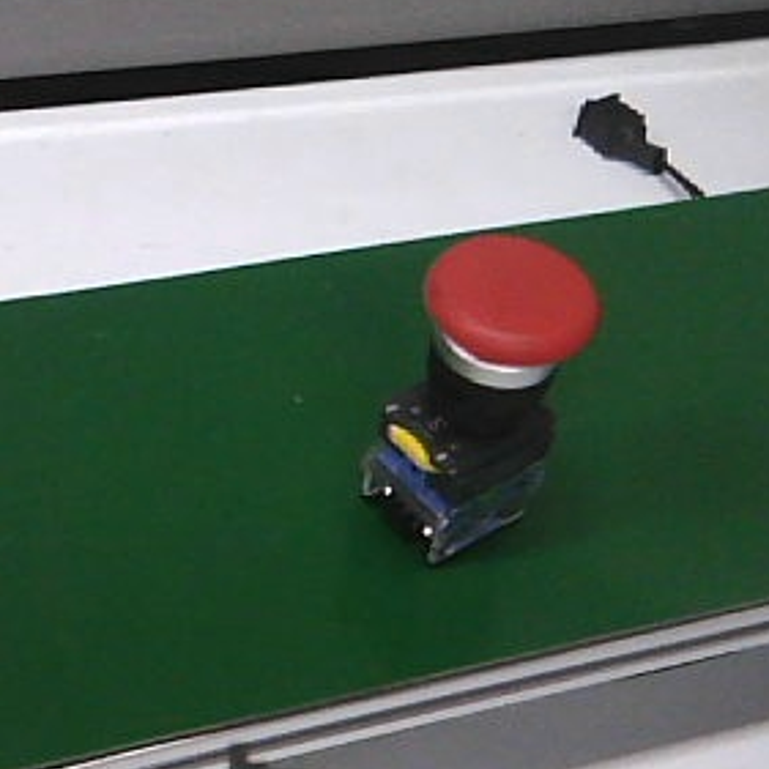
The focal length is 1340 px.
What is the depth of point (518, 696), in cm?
33.4
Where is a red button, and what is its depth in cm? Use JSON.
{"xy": [510, 296], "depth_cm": 28.1}
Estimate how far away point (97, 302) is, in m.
0.385
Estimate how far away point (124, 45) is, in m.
0.548
